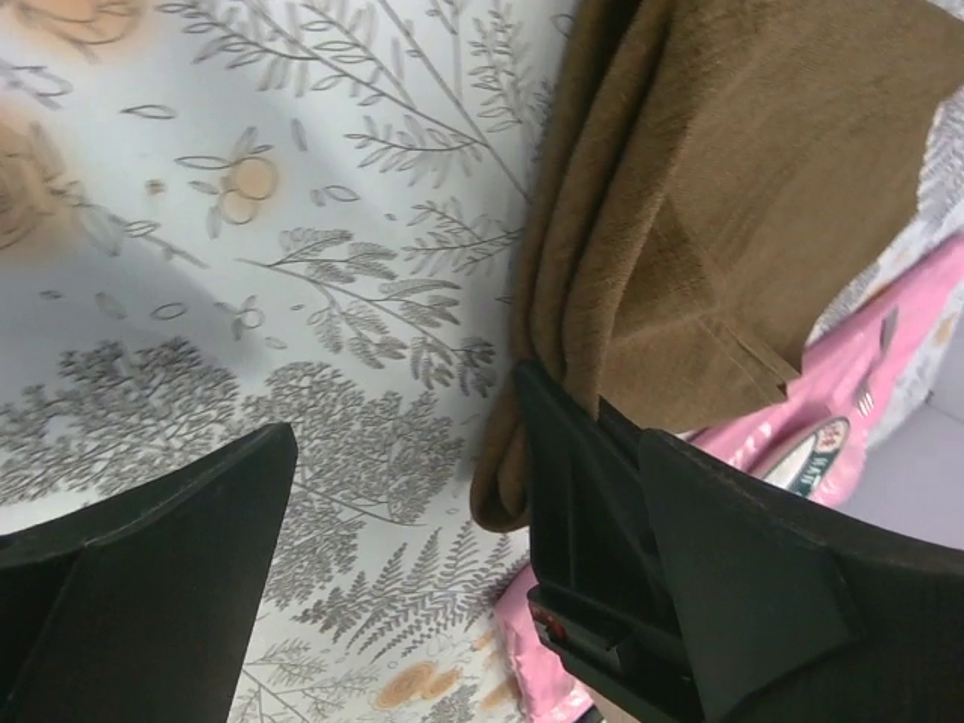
> How much approach distance remains between the fingertips and the cloth at (711,199)? (in centimetres)
12
> Is the cloth at (711,199) on the left or right of the gripper as seen in the photo?
right
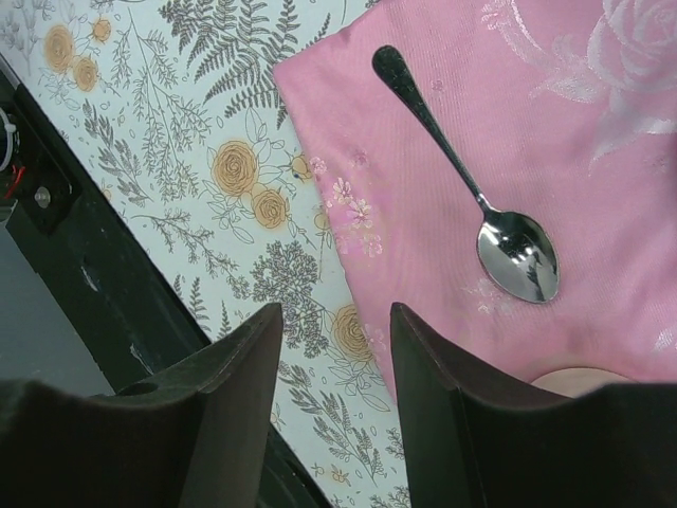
> How much approach distance remains between the fingertips and the spoon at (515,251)? (in centimetres)
6
> Is the spoon on the left or right of the gripper as seen in the photo?
right
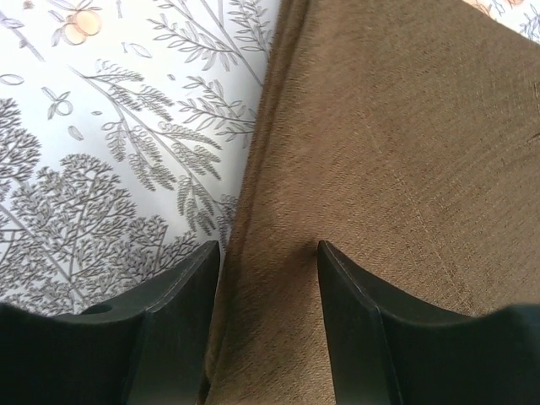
> How much approach distance remains between the fingertips and the brown weave? (in centimetres)
6
> Is the brown weave on the left or right of the gripper as seen in the photo?
right
